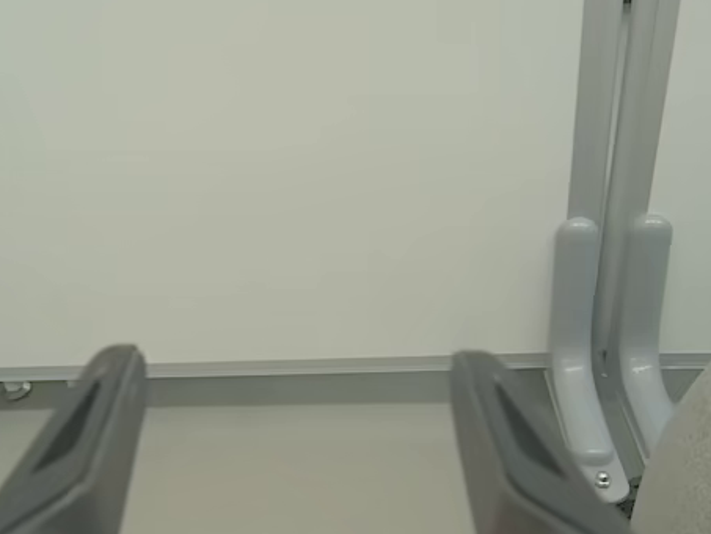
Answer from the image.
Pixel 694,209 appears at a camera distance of 0.762 meters.
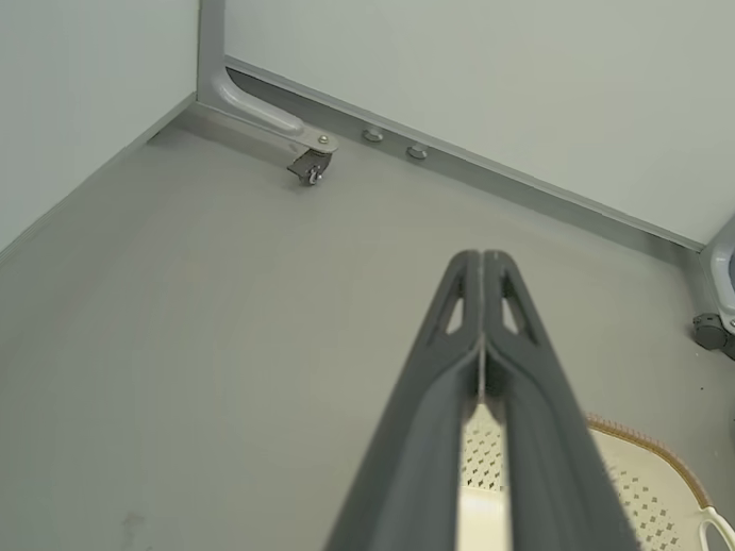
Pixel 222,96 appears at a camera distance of 0.769 meters.
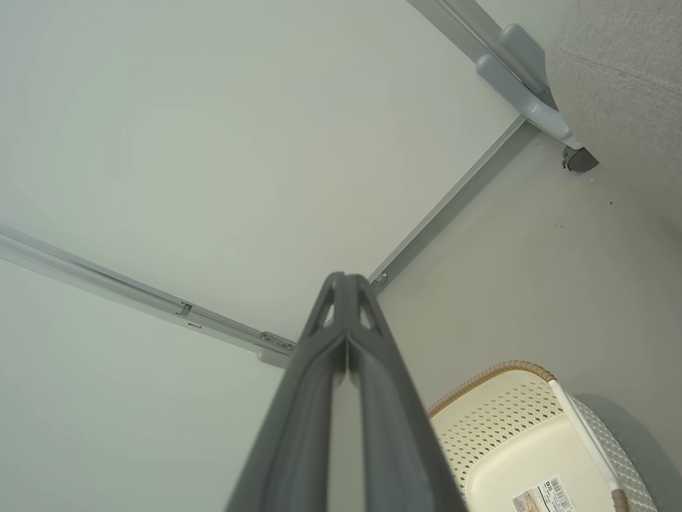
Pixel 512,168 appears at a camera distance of 0.829 meters.
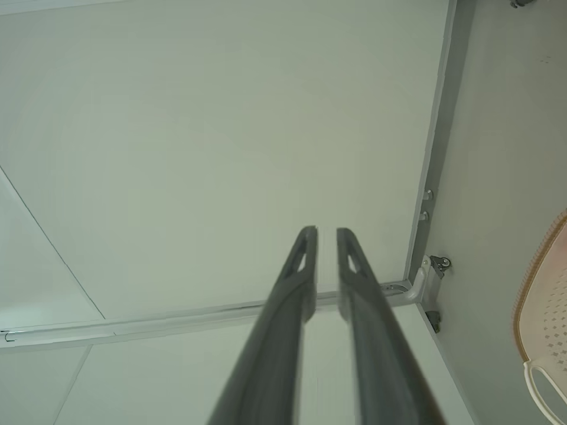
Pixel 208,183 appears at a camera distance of 0.860 meters.
